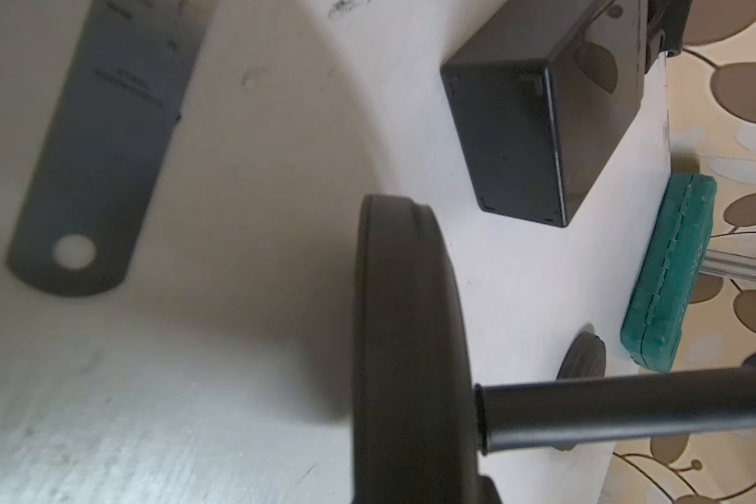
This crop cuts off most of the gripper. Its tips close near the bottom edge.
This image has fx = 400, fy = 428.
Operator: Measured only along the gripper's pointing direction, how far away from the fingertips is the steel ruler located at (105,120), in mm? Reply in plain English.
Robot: Looking down the gripper's axis, the fingertips are behind the steel ruler located at (105,120) by 25 mm.
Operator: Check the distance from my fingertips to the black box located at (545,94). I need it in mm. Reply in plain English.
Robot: Measured at the fingertips, my distance to the black box located at (545,94) is 121 mm.
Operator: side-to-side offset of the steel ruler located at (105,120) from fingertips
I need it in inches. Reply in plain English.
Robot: For the fingers to line up with the steel ruler located at (105,120), the hand should shift 2.6 in left.
